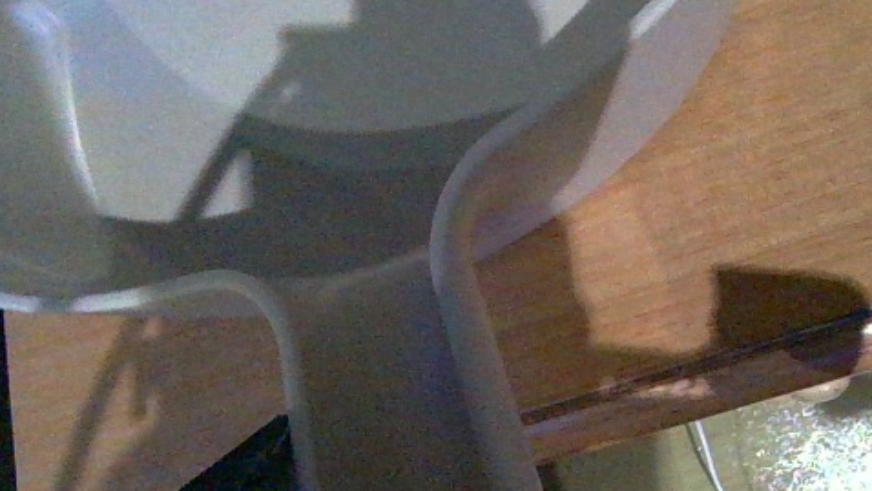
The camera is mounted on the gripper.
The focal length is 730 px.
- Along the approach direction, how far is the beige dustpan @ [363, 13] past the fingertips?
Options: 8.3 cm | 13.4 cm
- 13.4 cm
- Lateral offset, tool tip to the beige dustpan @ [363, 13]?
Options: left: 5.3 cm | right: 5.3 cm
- left: 5.3 cm
